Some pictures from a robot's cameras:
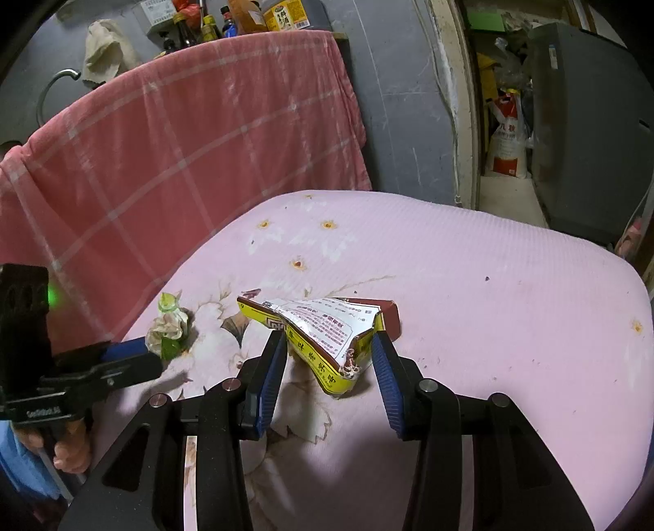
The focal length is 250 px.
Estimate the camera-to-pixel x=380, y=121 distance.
52.2 cm
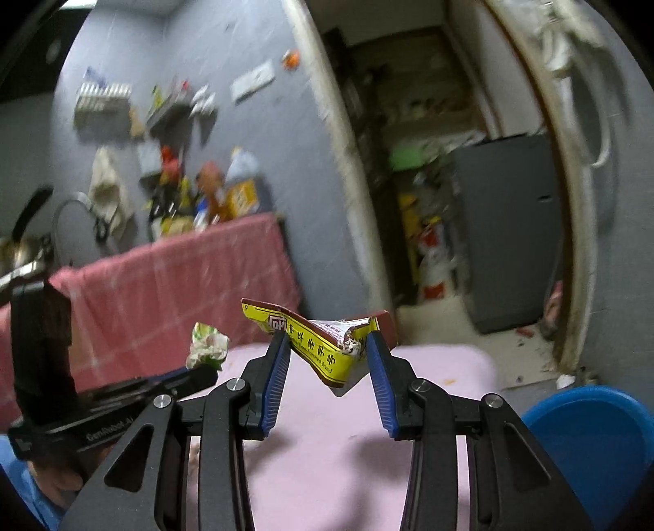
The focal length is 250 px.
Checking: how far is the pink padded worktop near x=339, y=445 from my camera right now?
20.1 cm
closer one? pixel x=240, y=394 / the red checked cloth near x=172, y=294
Pixel x=240, y=394
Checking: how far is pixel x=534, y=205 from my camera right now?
74.6 cm
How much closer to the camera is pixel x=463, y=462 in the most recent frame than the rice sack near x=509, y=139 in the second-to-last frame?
79.4 cm
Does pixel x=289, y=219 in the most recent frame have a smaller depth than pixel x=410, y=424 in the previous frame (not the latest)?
No
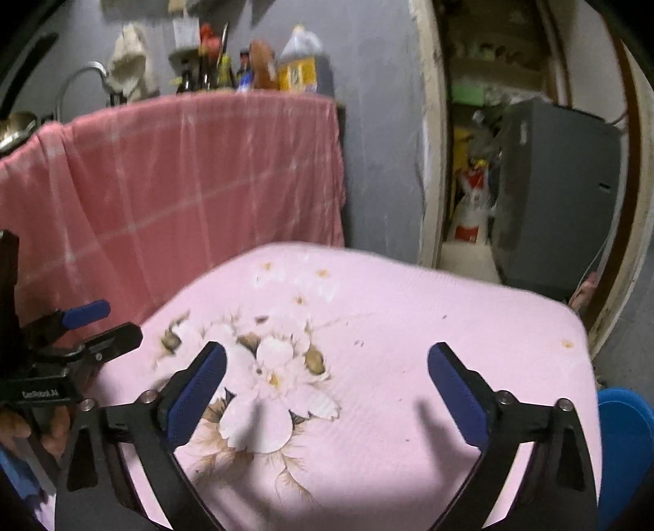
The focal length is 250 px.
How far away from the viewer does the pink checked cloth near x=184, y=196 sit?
27.4 cm
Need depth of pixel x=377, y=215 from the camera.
68.6 cm
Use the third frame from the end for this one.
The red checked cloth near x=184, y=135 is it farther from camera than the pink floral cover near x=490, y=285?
Yes
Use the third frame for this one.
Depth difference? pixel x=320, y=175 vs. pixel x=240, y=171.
18.0 cm
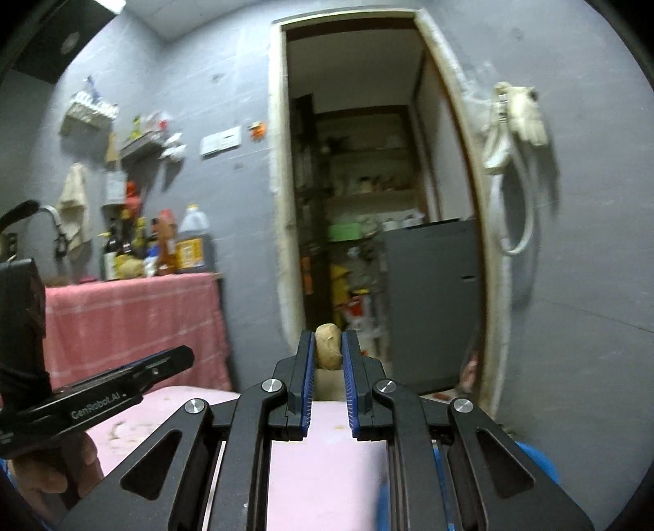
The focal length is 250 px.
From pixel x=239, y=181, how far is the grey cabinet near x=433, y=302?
97.4 cm
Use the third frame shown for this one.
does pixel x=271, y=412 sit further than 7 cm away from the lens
Yes
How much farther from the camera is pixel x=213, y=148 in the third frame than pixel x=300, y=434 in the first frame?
18.5 cm
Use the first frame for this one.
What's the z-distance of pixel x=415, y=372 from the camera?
8.7 cm
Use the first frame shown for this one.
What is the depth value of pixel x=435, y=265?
16.4 cm
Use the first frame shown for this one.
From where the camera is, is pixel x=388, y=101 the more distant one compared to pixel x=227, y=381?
Yes
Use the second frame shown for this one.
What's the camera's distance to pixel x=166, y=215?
72.5 cm
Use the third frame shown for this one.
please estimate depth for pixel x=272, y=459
11.1 cm
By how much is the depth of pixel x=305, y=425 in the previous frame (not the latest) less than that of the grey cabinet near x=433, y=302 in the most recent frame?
95.7 cm
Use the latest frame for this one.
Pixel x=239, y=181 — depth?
81.6 cm
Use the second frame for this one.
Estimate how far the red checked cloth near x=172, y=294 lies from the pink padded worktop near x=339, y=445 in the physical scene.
38.4 cm
